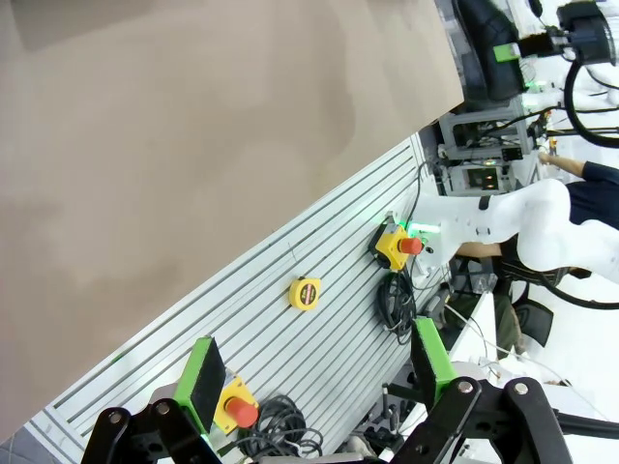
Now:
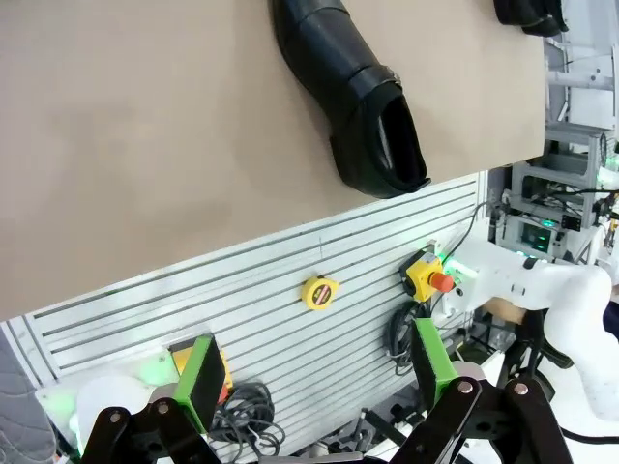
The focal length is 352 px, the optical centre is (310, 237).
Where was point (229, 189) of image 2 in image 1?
[199, 218]
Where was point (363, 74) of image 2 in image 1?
moved
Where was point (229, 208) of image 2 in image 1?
[203, 235]
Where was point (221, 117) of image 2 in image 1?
[180, 150]
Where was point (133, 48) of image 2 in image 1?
[86, 98]
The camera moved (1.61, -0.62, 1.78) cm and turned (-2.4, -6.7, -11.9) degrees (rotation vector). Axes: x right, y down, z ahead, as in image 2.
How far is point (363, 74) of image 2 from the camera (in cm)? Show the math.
Same point in image 1: it moved, so can't triangulate
Depth by eye ~ 30.9 cm
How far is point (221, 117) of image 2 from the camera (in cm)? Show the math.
Same point in image 1: (180, 150)
Lens distortion: too large to triangulate
Depth by eye ~ 32.6 cm
